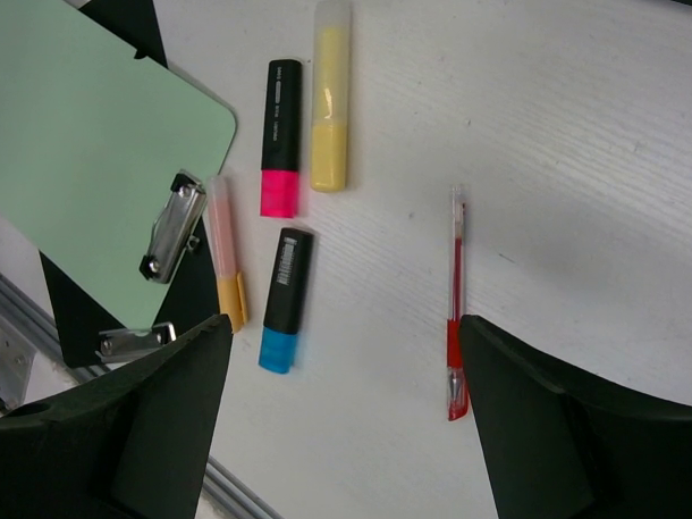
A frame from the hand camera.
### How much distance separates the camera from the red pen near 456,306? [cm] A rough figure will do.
27

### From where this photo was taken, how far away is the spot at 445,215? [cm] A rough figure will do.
27

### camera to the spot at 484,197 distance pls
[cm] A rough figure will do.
26

